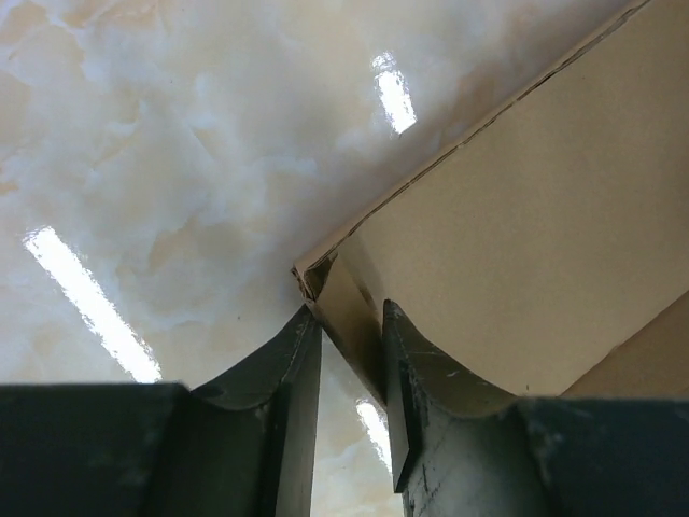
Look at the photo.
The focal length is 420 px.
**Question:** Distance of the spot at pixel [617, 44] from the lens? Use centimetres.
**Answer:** 15.6 cm

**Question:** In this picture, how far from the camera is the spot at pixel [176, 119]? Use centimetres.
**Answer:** 12.6 cm

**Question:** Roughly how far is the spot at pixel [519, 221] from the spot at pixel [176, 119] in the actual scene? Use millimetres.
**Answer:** 128 mm

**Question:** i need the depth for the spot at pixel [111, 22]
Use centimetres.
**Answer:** 11.6 cm

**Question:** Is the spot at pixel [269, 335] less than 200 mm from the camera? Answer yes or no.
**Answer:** yes

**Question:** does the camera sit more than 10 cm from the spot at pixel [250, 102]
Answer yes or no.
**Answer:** yes

